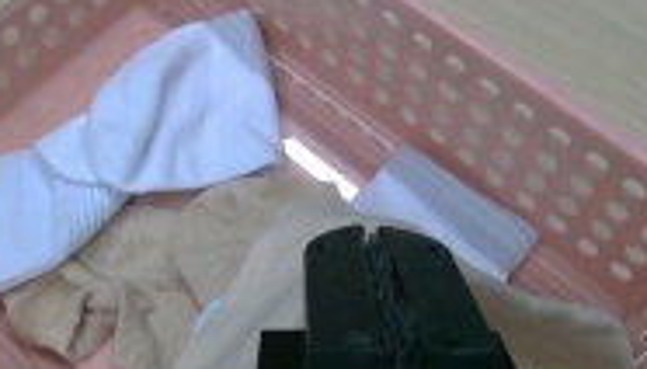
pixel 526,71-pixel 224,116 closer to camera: Pixel 526,71
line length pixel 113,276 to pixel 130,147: 54 millimeters
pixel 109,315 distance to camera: 296 millimeters
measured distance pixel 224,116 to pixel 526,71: 136 millimeters
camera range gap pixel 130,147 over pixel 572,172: 45 millimeters
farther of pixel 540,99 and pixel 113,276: Pixel 113,276
